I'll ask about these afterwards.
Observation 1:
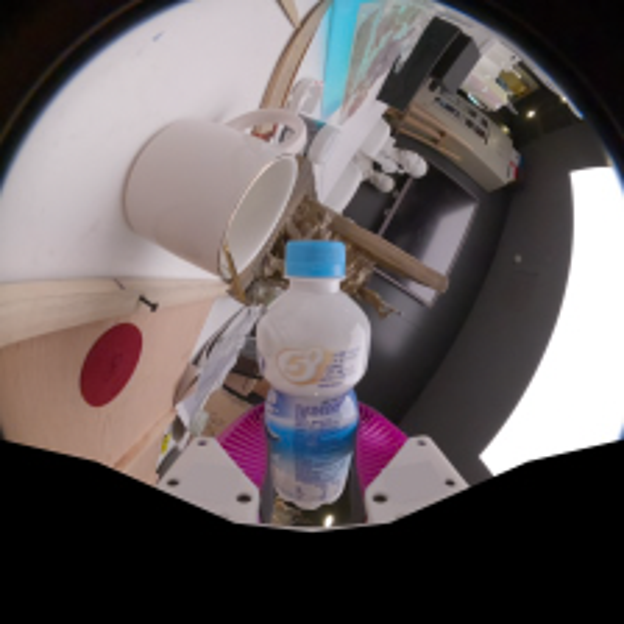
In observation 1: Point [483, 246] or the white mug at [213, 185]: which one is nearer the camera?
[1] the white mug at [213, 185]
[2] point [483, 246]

1

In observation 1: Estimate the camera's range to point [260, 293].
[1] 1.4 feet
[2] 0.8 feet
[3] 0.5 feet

1

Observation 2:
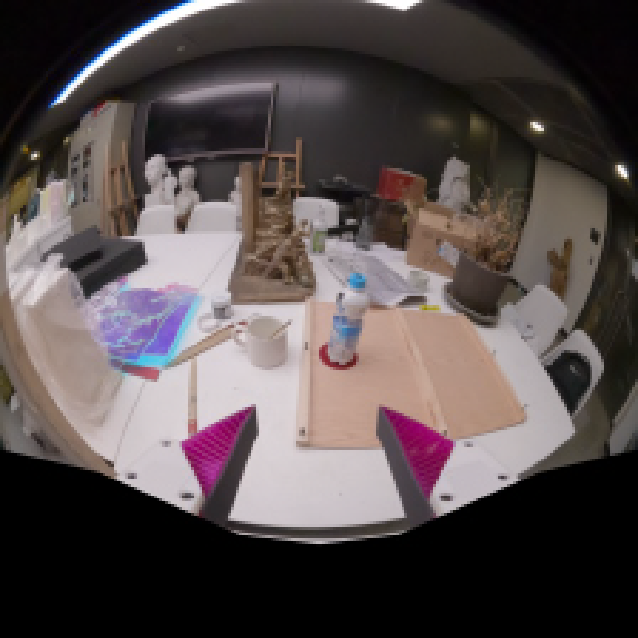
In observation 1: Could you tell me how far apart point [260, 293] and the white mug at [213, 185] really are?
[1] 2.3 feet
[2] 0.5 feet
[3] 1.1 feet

3

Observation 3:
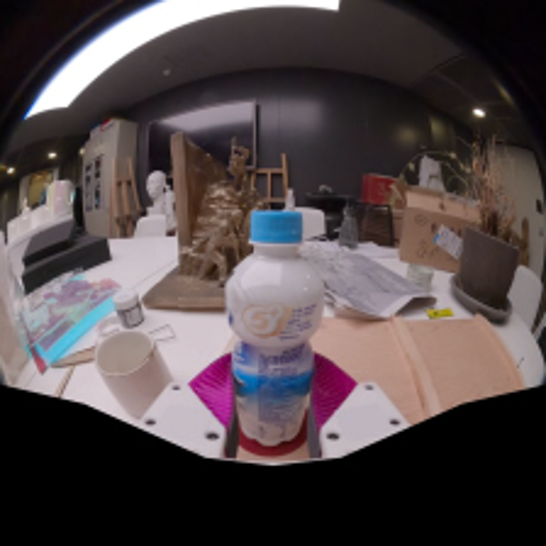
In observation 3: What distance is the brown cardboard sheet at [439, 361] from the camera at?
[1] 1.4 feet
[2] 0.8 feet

2

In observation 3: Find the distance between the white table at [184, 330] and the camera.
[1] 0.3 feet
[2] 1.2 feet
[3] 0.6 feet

2

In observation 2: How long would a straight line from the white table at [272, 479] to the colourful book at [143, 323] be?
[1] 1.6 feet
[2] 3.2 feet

1

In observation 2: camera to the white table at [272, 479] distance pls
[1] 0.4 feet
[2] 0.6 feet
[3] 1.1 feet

3

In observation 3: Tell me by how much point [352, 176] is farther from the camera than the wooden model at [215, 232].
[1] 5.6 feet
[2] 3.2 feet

1

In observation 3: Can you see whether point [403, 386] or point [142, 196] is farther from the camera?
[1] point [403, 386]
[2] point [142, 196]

2

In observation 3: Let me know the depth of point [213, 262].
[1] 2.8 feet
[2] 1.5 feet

2

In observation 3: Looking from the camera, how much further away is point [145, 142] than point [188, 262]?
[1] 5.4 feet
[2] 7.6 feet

1

